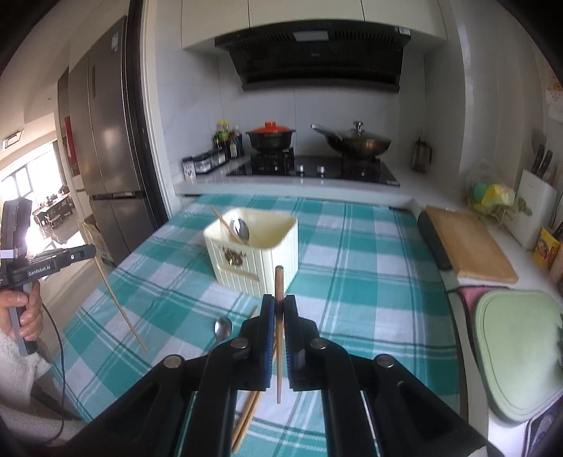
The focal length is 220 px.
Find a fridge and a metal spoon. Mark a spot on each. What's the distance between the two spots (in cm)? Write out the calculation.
Fridge: at (114, 156), depth ≈ 86.1 cm
Metal spoon: at (239, 226), depth ≈ 47.7 cm
Offset across the image ≈ 91.6 cm
Depth offset = 86.1 - 47.7 = 38.4 cm
Distance = sqrt(offset across the image^2 + depth offset^2) = sqrt(91.6^2 + 38.4^2) = 99.3 cm
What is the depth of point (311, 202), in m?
0.76
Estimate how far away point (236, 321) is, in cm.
37.5
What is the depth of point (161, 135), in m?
0.77
